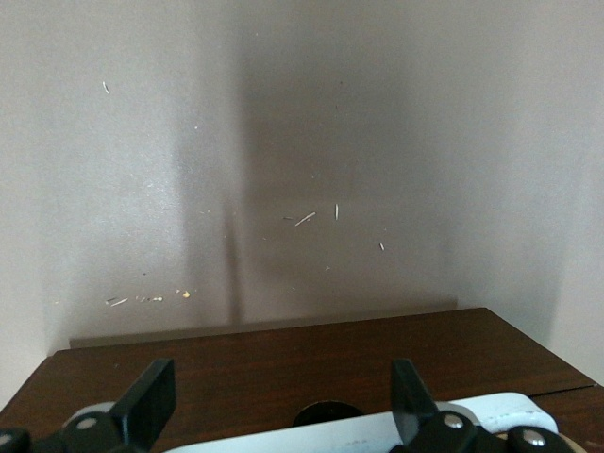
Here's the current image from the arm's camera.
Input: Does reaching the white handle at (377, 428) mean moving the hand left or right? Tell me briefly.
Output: Right, as far as I can tell.
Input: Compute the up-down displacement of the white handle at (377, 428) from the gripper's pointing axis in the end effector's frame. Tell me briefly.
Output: Around 1.8 cm down, I think.
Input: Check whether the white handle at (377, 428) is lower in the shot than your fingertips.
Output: Yes.
